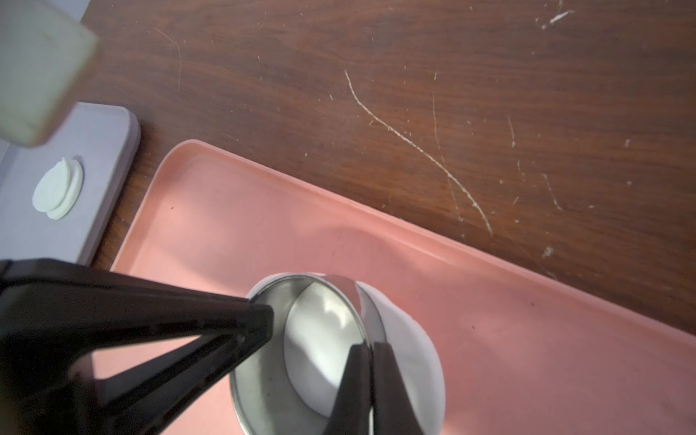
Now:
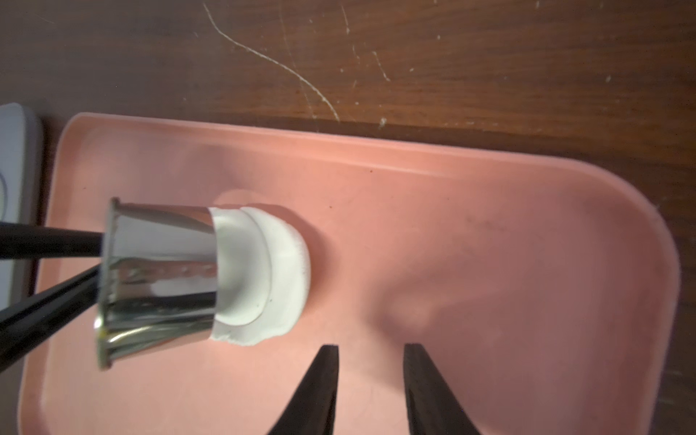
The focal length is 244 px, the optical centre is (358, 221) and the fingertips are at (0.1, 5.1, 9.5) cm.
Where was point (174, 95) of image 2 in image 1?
[294, 147]
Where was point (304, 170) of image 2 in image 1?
[443, 275]
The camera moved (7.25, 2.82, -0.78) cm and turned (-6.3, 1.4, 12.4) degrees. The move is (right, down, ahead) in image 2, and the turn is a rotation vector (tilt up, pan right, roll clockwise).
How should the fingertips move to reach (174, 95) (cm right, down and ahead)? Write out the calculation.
In image 1: (294, 147)
Lens distortion: small
Corrected for the turn = (294, 147) rotated by (6.3, -1.4, -12.4) degrees = (267, 133)
Disparity in x = 267 - 174 = 93 px
Pixels from centre = 267 - 358 = -91 px
Depth = (focal length · move right - pixels from centre · move ahead) / disparity = (244 · 7.25 - (-91) · (-0.78)) / 93 = (1769 - 70.98) / 93 = 1698.02 / 93 = 18.3 cm
Right of the camera ≈ -13.9 cm
Down from the camera ≈ -8.9 cm
Offset = (right, down, depth) - fingertips = (-13.9, -8.9, 18.3) - (0.1, 5.1, 9.5) = (-14.0, -14.0, 8.8) cm
Would the fingertips close on that exact spot? no
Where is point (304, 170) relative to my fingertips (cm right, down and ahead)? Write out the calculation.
In image 1: (443, 275)
Lens distortion: small
Corrected for the turn = (443, 275) rotated by (6.3, -1.4, -12.4) degrees = (442, 229)
Disparity in x = 442 - 304 = 138 px
Pixels from centre = 442 - 358 = 84 px
Depth = (focal length · move right - pixels from centre · move ahead) / disparity = (244 · 7.25 - 84 · (-0.78)) / 138 = (1769 - (-65.52)) / 138 = 1834.52 / 138 = 13.3 cm
Right of the camera ≈ -2.9 cm
Down from the camera ≈ -2.6 cm
Offset = (right, down, depth) - fingertips = (-2.9, -2.6, 13.3) - (0.1, 5.1, 9.5) = (-3.0, -7.7, 3.8) cm
Would the fingertips close on that exact spot? no
